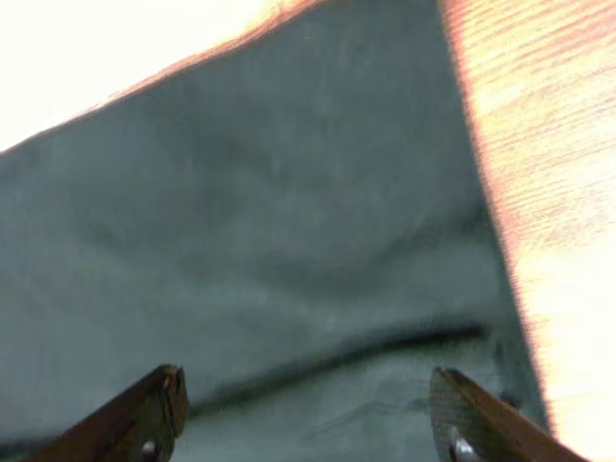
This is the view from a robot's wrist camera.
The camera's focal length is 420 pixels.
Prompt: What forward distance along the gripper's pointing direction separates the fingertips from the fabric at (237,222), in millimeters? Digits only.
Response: 112

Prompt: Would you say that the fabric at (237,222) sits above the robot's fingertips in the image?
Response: yes

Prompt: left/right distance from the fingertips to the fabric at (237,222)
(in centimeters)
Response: 3.4 to the left

